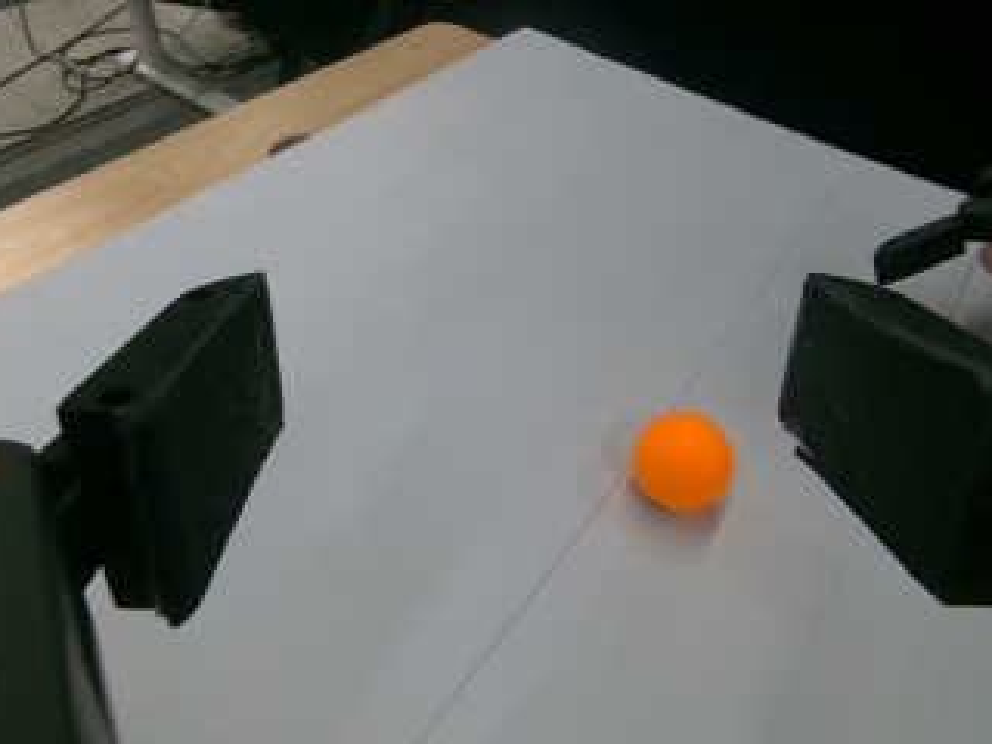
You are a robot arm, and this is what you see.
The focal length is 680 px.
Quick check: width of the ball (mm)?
39 mm

